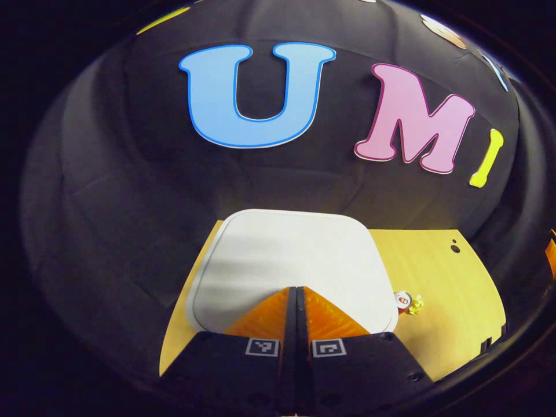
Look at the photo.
Question: the depth at pixel (328, 295)? (in cm) A rough figure will do.
Answer: ~16 cm.

Question: Okay, pixel (313, 269) versus pixel (280, 309): which one's closer to the camera?
Answer: Pixel (280, 309).

Question: What's nearer the camera in this picture, pixel (256, 203) or pixel (354, 127)?
Answer: Pixel (354, 127).

Question: Estimate, in the real 3D scene, the distance from pixel (367, 279) to pixel (256, 203). (in cm) A rough figure will do.
Answer: ~44 cm.

Question: Pixel (280, 309) to pixel (328, 295), how far? (in cm) A rough figure will do.
Answer: ~7 cm.

Question: Give me the depth of pixel (367, 279). (in cm) A rough figure will do.
Answer: ~17 cm.

Question: How far is it from pixel (313, 269) over to pixel (354, 127)? (in cm) A rough figure will do.
Answer: ~37 cm.

